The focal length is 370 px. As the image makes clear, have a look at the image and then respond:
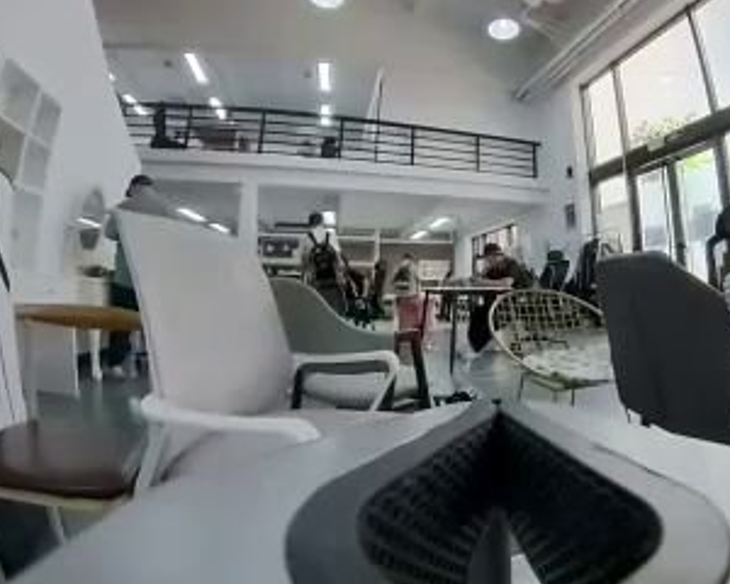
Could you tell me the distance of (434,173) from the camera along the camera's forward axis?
5241 millimetres

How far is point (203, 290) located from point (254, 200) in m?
4.832

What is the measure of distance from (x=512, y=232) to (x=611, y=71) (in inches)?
125.19

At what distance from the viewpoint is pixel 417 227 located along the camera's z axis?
238.06 inches

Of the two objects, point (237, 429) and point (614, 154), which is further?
point (614, 154)

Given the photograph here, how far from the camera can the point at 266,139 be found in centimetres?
529.1

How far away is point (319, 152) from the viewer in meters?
5.382

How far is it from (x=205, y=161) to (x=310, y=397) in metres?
4.991

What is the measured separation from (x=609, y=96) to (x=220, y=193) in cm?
590.1

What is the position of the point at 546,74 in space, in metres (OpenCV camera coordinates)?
(2.591, -3.313, 4.475)

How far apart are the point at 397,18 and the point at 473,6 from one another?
119.8cm

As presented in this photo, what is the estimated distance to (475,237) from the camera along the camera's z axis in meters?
6.000

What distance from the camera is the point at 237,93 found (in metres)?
5.232

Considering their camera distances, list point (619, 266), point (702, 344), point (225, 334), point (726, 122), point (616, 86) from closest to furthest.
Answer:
point (702, 344)
point (619, 266)
point (225, 334)
point (726, 122)
point (616, 86)

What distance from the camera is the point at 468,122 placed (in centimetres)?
521.4

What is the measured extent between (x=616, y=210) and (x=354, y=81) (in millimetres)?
4388

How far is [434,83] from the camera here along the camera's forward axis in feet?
16.611

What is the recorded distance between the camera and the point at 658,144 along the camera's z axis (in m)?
3.290

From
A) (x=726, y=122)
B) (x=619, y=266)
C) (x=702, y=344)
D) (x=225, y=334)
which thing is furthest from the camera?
(x=726, y=122)

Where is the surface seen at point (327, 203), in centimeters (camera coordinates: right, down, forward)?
(-60.4, -132.6, 567.9)

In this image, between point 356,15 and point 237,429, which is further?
point 356,15

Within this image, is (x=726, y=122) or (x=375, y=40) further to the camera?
(x=375, y=40)

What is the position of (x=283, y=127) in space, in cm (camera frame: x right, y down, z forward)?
(-129.8, -234.6, 528.6)
